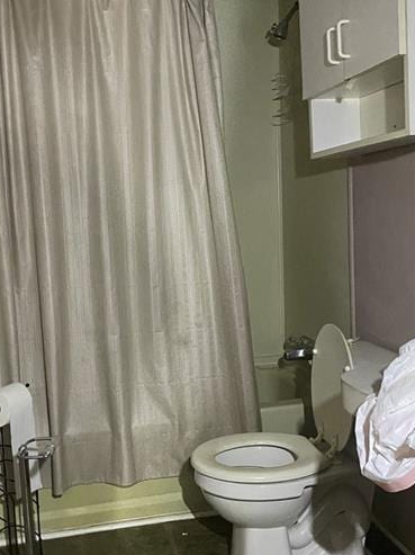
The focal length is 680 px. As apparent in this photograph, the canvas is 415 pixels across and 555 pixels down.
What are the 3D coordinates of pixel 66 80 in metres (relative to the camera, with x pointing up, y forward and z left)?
(0.70, 2.42, 0.50)

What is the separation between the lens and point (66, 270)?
8.08 ft

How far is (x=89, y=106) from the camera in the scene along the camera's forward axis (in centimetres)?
245

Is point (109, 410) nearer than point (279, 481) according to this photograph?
No

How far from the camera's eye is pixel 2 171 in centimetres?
237

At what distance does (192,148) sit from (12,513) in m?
1.50

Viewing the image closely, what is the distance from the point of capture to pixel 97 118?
245 cm

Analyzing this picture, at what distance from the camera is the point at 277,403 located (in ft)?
8.98

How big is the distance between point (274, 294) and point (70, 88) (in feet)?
4.37

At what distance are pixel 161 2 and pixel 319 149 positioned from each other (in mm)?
797

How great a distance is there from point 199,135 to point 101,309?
0.73 metres

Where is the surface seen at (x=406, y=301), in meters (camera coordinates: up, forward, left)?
(-0.07, 2.14, -0.62)

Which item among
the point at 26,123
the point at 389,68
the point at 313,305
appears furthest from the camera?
the point at 313,305

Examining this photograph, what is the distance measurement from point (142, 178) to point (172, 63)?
430 mm

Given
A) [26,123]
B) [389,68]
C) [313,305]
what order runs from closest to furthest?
1. [389,68]
2. [26,123]
3. [313,305]

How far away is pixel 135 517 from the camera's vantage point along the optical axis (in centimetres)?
262

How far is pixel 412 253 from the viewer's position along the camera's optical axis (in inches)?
82.2

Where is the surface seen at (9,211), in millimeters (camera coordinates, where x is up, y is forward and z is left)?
(235, 2404, 703)

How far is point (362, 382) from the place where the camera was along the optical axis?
1.96 m

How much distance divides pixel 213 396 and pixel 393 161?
1.10m

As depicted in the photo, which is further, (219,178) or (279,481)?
(219,178)

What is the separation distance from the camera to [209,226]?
2.54 m

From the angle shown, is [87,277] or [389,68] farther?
[87,277]
